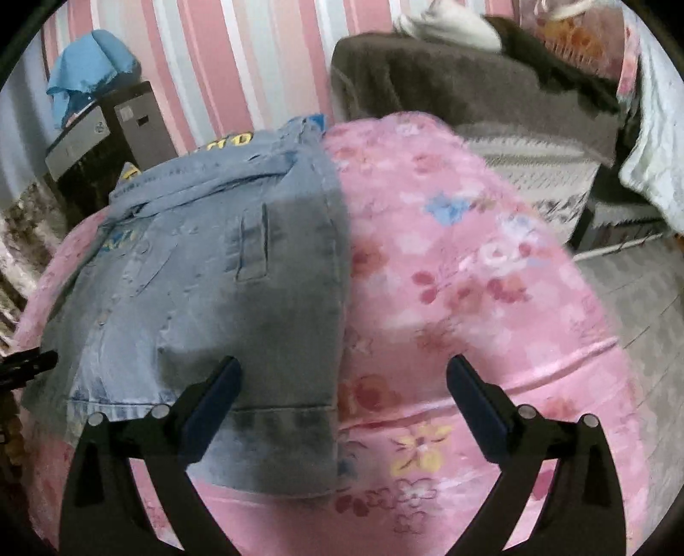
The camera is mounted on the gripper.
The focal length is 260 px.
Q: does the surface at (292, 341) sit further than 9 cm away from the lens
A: Yes
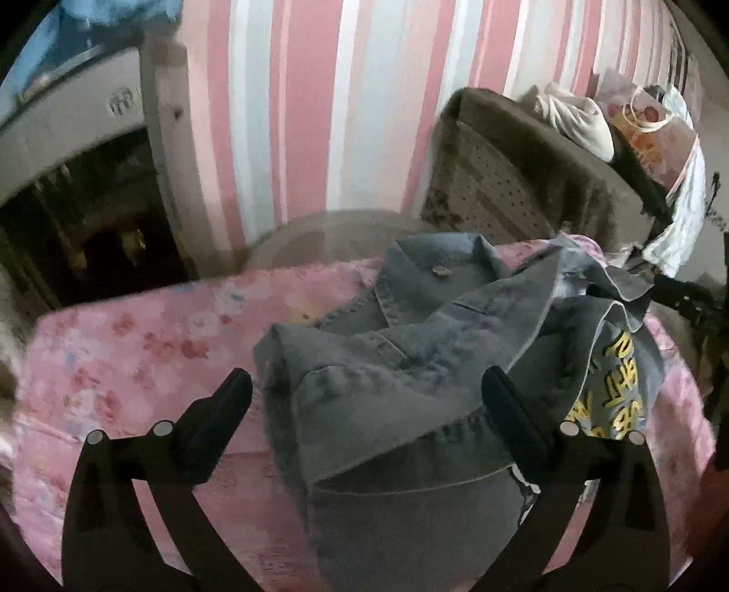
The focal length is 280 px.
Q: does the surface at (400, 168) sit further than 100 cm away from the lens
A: No
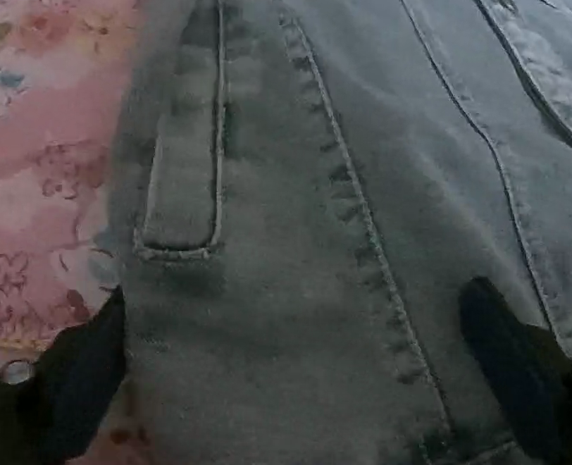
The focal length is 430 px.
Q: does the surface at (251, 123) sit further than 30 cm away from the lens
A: No
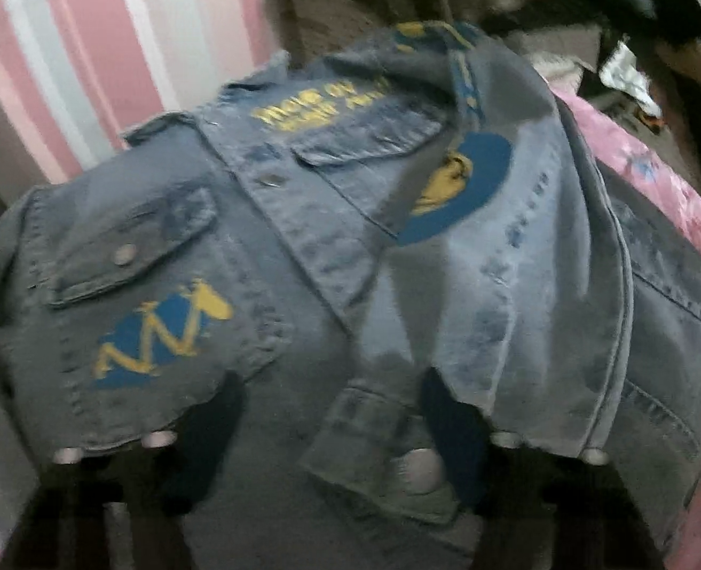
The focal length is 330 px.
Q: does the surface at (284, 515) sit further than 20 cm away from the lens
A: No
